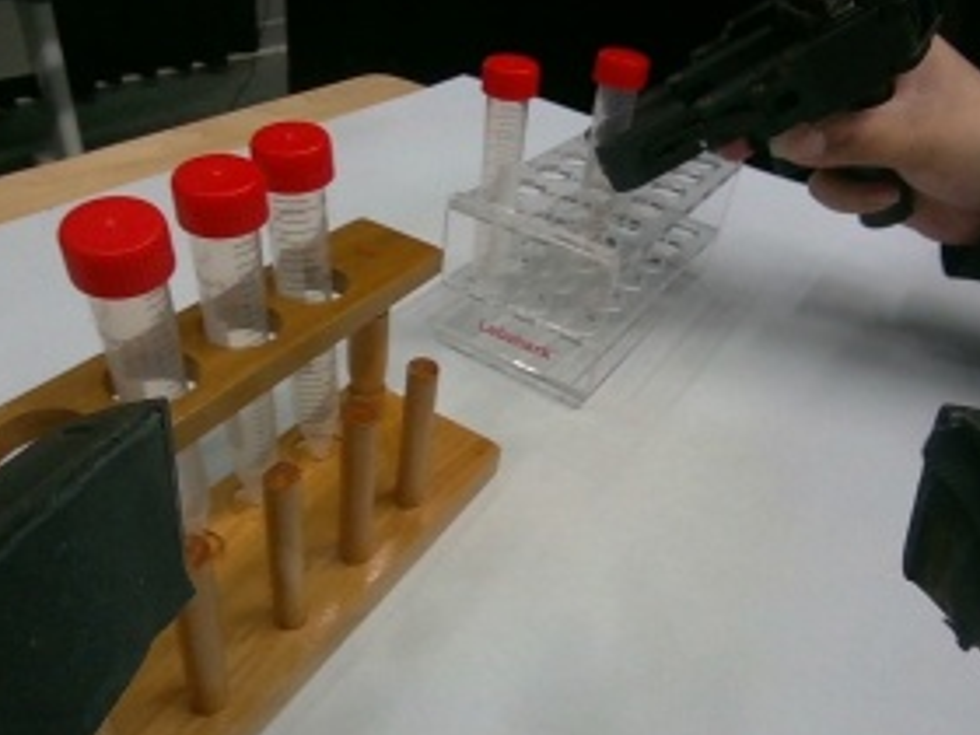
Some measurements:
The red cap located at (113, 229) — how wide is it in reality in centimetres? approx. 1.9 cm
